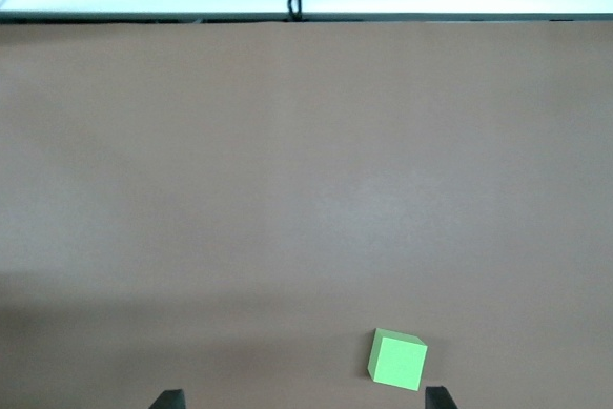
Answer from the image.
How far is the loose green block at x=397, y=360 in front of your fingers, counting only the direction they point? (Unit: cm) 35.2 cm
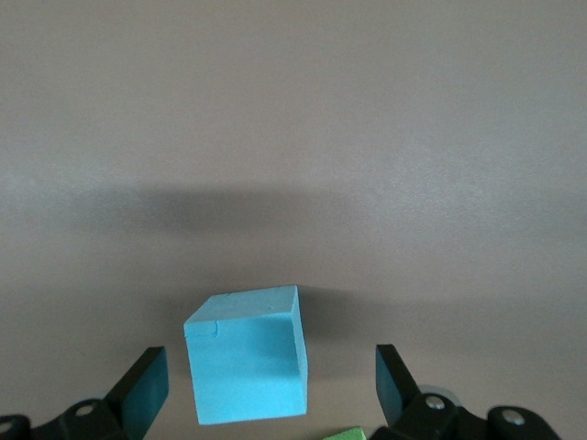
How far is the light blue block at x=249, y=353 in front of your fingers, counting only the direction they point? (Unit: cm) 2.3 cm
